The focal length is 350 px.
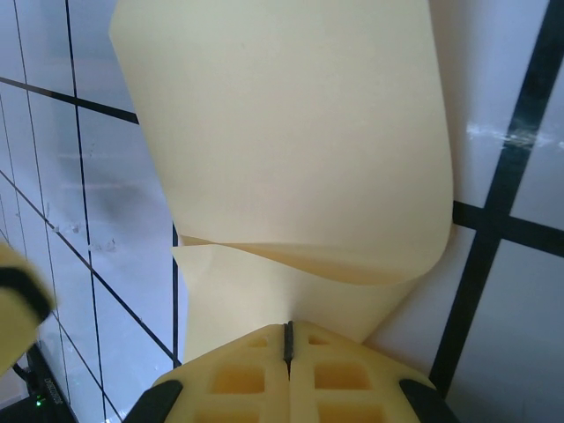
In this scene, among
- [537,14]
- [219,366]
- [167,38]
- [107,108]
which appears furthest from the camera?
[107,108]

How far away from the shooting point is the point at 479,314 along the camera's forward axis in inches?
2.43

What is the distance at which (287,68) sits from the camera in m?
0.08

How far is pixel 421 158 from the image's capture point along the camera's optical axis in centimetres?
6.2

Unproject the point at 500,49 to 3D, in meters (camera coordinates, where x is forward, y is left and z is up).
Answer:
(0.053, -0.033, 0.025)

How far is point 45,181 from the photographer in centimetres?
25.5

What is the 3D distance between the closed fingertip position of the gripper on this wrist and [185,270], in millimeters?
53

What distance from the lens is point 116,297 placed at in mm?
193

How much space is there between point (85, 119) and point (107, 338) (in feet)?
0.44

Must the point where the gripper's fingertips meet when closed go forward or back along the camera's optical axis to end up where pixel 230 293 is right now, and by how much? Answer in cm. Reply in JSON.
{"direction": "forward", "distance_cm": 1.8}

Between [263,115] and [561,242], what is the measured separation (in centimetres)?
6.5

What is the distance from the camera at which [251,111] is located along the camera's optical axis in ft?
0.29

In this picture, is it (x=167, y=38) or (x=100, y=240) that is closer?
(x=167, y=38)

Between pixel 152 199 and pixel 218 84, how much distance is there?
0.07 meters

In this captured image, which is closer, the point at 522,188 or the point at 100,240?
the point at 522,188

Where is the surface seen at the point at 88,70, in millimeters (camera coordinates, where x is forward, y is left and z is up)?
(163, 91, 68)

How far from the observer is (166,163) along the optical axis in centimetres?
12.5

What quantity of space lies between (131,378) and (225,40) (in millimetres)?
192

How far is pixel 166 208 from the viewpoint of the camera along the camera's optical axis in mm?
134

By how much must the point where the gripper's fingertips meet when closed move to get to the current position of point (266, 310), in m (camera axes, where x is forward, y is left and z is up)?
(0.007, 0.006, 0.007)

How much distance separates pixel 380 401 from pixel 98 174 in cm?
17.2

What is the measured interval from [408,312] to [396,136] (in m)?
0.04

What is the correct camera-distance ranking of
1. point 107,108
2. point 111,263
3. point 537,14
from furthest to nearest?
point 111,263 > point 107,108 > point 537,14

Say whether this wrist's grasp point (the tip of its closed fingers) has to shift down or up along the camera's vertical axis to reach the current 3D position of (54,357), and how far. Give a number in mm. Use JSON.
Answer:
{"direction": "down", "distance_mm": 116}

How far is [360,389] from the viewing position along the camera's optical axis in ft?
0.23

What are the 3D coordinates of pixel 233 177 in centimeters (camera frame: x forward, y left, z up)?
(9.9, 1.4, 1.1)

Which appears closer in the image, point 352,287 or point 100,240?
point 352,287
